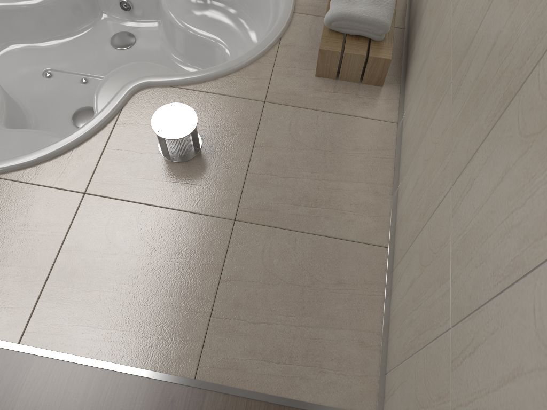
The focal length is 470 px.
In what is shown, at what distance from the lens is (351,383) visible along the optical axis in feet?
4.21

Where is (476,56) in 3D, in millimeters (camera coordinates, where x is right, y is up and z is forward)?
(422, 308, 983)

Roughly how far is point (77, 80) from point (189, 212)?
1.56m

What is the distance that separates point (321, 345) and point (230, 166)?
2.15 feet

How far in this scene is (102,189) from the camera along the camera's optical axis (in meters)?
1.55

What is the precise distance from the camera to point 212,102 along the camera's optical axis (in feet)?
5.71

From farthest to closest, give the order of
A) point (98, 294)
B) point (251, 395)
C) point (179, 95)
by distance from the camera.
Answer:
point (179, 95)
point (98, 294)
point (251, 395)

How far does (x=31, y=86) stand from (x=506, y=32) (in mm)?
2483

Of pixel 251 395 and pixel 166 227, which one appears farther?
pixel 166 227

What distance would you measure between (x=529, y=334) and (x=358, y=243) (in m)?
0.90

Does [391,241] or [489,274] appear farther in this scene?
[391,241]

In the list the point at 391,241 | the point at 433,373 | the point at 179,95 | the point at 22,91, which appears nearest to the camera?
the point at 433,373

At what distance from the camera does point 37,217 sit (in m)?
1.50

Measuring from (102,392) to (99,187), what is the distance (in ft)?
2.10

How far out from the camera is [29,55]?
269 centimetres

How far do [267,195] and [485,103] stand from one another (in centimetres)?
81

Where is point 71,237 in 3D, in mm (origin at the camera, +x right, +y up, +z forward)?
(-624, -100, 1466)

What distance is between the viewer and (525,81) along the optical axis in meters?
0.72

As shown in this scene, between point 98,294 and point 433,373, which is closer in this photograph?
point 433,373

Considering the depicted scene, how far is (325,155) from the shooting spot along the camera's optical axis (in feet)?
5.38

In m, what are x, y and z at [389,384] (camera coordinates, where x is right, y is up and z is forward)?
(0.30, -0.47, 1.24)

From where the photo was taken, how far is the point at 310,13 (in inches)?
78.1

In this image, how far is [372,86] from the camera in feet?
5.90
